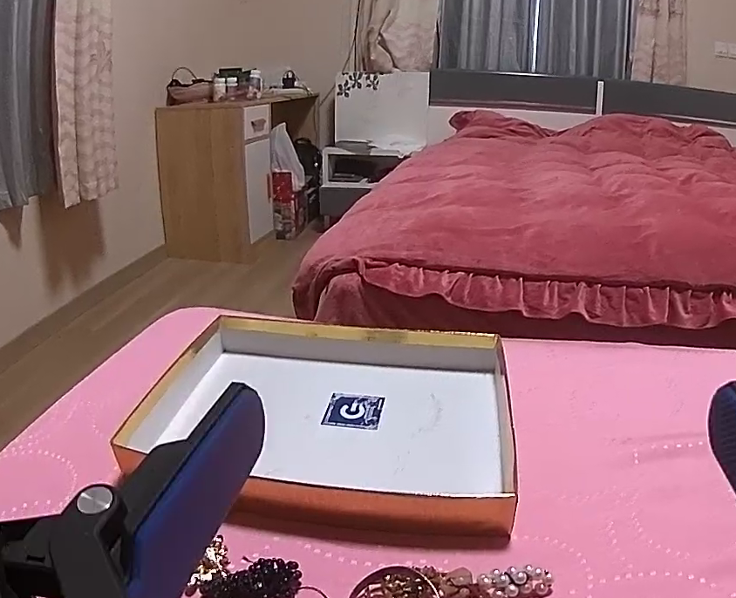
Out of the surface at 631,91 and the surface at 675,241, which is closer in? Reply in plain English.
Answer: Going with the surface at 675,241.
Please tell me the depth of the surface at 550,244 as seen from the camera. Reply in plain English.
Answer: That's 107.1 centimetres.
Estimate the true distance between the surface at 508,59 and the surface at 340,133. Reply in plain English.
Answer: Straight line: 88.9 centimetres.
Say which is nearer to the lens: the surface at 365,267 or the surface at 340,133. Reply in plain English.
Answer: Closer: the surface at 365,267
what depth is the surface at 617,302 at
Reply in plain English.
Answer: Close to 102.2 centimetres.
